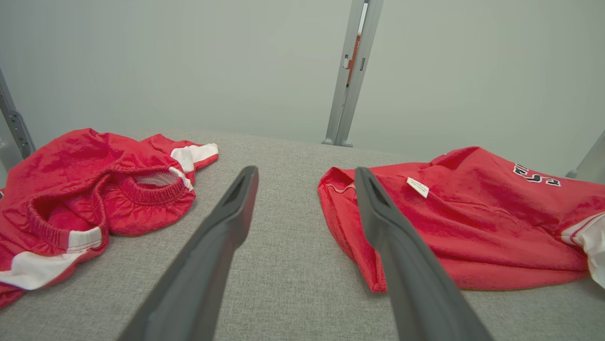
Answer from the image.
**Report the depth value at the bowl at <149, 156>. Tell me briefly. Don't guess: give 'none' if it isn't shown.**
none

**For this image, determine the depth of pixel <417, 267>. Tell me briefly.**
About 6.6cm from the camera.

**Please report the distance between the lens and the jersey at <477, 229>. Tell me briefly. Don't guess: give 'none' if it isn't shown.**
26.2cm.

